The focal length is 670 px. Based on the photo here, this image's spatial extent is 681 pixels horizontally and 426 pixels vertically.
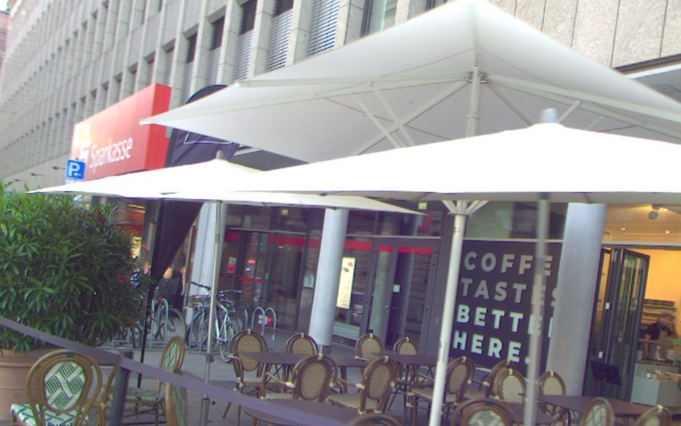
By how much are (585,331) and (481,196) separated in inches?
224

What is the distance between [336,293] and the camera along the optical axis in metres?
11.4

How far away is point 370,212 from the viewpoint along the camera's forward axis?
19.6 m

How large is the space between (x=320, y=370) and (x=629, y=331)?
708cm

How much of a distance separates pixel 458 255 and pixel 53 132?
104ft

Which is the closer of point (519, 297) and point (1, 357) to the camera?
point (1, 357)

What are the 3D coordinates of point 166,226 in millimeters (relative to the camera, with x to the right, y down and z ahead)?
(-1673, 132, 6480)

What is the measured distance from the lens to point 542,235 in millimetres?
2933

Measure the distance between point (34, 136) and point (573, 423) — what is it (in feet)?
122

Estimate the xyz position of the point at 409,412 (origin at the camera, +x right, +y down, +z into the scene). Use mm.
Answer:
(807, 2247, 7605)

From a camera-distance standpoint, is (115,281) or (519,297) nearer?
(115,281)

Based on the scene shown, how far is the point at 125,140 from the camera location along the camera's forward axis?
58.1 ft

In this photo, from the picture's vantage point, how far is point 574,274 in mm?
7195

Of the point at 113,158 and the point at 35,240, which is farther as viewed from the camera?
the point at 113,158

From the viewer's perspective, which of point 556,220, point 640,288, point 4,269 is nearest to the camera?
point 556,220

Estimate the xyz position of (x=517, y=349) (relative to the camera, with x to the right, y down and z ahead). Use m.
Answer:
(3.09, 2.31, 11.46)

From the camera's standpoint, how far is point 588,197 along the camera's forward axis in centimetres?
186

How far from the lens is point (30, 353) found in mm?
5373

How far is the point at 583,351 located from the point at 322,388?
10.6ft

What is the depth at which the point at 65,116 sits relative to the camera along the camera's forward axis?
3181 cm

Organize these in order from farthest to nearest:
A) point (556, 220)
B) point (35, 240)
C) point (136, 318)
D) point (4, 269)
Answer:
point (136, 318)
point (35, 240)
point (4, 269)
point (556, 220)

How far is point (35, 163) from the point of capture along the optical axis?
35.7 metres

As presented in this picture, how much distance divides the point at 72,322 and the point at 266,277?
13763 mm
